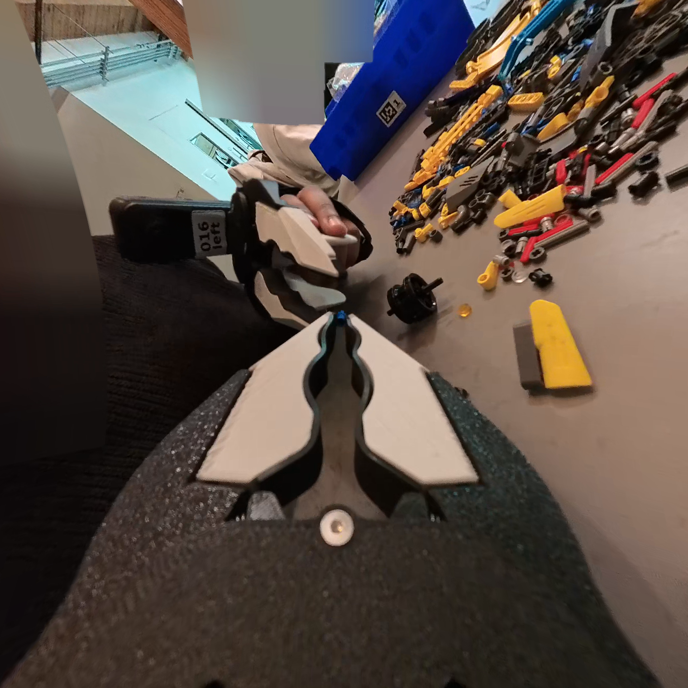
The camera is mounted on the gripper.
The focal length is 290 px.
**Question:** ok so the spot at (635, 380) and the spot at (463, 420), which one is further away from the camera in this shot
**Answer:** spot at (635, 380)

**Question:** Which of the hub at (411, 297) and the blue bin at (391, 93) is at the front, depth-wise?
**Answer:** hub

**Question:** The spot at (648, 562) closer than 0.04 meters to the lens? (Y/N)
**Answer:** N.

**Question:** I'd like the distance from the camera to the spot at (105, 119). [metres] Digits only.
**Answer:** 3.093

**Question:** Say the depth of the spot at (543, 253). [metres] Digits only.
**Answer:** 0.154

